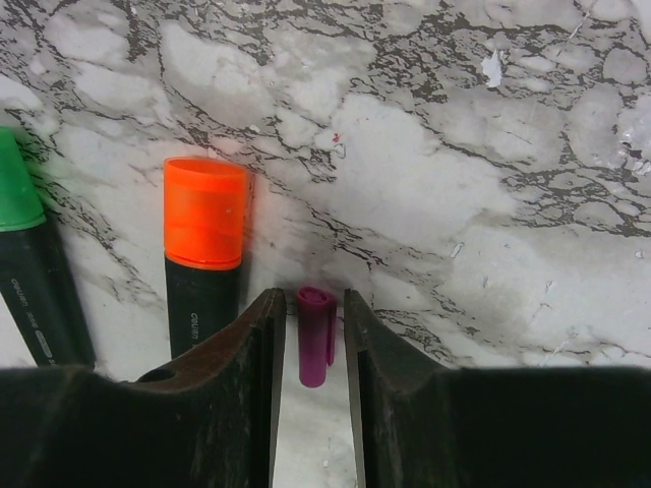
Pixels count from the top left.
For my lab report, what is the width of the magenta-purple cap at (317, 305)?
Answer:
Around 0.6 inches
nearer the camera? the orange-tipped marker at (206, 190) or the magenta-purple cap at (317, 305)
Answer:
The orange-tipped marker
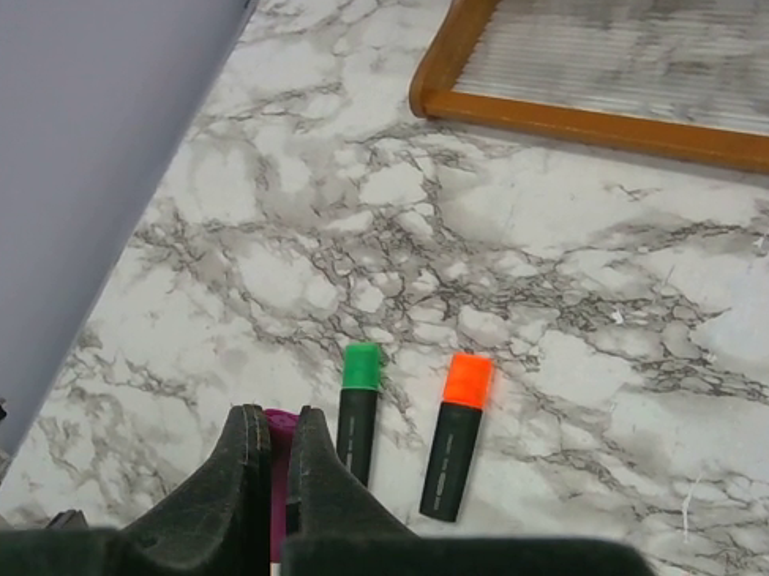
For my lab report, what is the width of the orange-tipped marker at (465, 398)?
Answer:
Around 1.0 inches
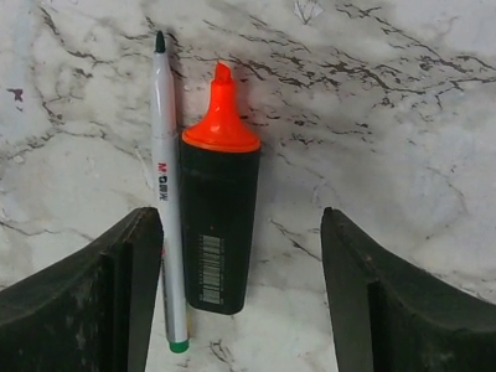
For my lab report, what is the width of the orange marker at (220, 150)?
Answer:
Around 1.1 inches
